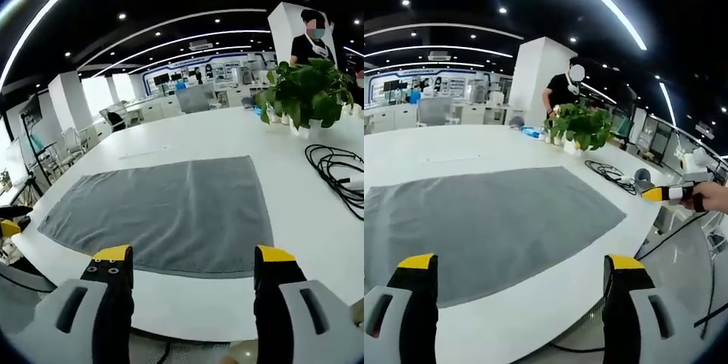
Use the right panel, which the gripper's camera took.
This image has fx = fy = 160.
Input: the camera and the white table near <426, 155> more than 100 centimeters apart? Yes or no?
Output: no
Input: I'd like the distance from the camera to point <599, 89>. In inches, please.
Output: About 192.2 inches.
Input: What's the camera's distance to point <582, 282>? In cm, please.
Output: Looks like 23.8 centimeters.
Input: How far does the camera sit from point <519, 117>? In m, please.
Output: Approximately 1.170 meters.
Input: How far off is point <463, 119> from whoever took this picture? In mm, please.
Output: Around 2347 millimeters.
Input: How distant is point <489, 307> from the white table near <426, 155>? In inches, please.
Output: The distance is about 22.3 inches.
